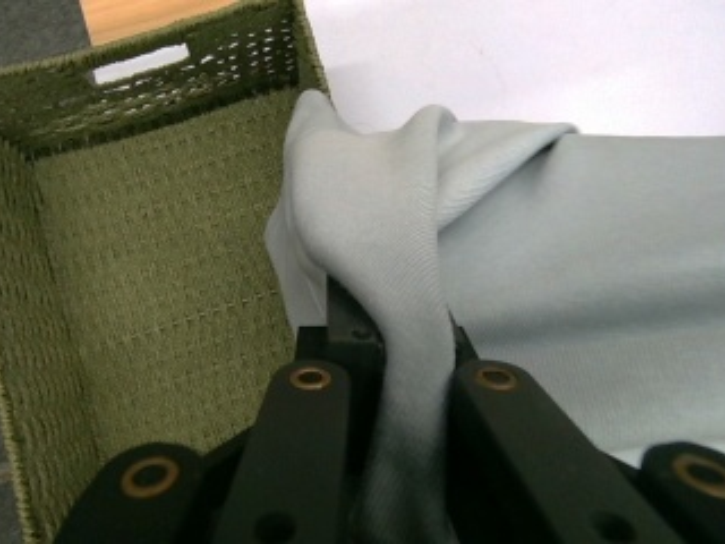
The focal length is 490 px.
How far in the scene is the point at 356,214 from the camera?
0.095 m

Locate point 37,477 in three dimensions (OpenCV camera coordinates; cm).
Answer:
(-20.7, 13.0, 29.5)

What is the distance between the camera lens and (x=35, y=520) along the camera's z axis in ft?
0.921

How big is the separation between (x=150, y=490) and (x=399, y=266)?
0.174ft

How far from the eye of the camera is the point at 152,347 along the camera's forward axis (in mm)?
403

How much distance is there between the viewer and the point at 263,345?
0.412 m

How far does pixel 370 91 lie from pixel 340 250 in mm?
400

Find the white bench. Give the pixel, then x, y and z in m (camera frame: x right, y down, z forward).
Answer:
(578, 57), at (0.206, -0.205, 0.486)

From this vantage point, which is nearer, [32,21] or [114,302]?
[114,302]

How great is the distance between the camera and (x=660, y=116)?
490 mm

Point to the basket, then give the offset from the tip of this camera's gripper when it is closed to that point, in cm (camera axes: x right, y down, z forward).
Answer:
(139, 273), offset (-19.2, -0.7, 29.4)

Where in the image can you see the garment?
[569,248]

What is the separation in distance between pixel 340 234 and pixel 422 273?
0.017 metres

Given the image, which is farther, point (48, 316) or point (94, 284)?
point (94, 284)

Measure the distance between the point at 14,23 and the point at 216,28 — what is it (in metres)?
1.140

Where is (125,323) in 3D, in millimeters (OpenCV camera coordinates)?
(-202, 43, 403)

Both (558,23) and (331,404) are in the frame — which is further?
(558,23)

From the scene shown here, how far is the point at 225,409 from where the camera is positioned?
40.4 cm

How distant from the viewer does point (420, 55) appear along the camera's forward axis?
467 mm

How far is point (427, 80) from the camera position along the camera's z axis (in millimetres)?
465
